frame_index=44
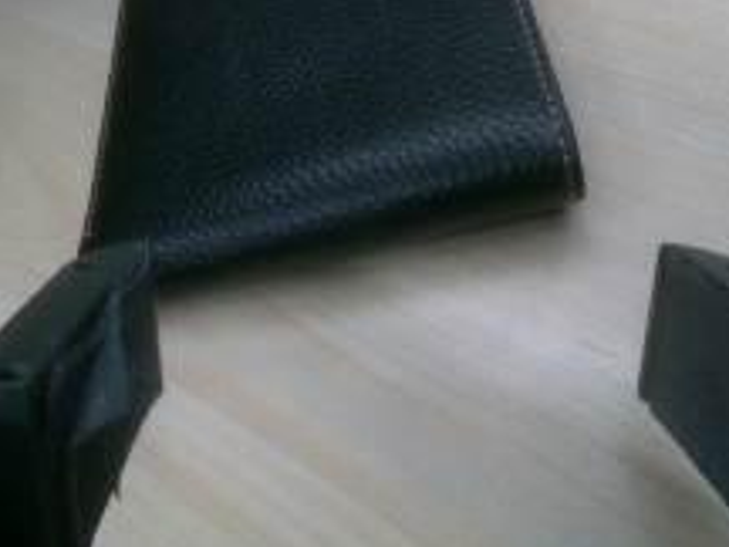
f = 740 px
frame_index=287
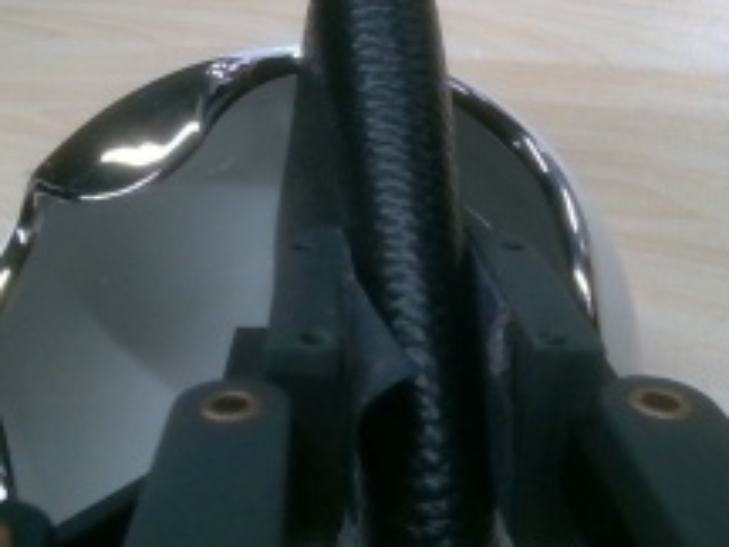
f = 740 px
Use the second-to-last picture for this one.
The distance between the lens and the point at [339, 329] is 14.7 centimetres.
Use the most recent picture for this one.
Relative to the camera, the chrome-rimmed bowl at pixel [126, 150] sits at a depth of 14.2 centimetres.
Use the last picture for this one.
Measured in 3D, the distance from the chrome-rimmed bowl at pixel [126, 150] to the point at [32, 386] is 5.4 centimetres.
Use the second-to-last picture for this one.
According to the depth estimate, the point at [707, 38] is 15.3 centimetres from the camera.
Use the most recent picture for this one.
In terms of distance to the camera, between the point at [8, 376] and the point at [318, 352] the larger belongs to the point at [8, 376].
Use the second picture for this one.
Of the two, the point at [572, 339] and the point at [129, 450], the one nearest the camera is the point at [572, 339].
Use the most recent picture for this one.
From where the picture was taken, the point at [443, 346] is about 8.9 centimetres away.
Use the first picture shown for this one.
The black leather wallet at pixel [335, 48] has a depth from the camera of 15.5 centimetres.
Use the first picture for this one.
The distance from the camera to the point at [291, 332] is 14.9 centimetres.
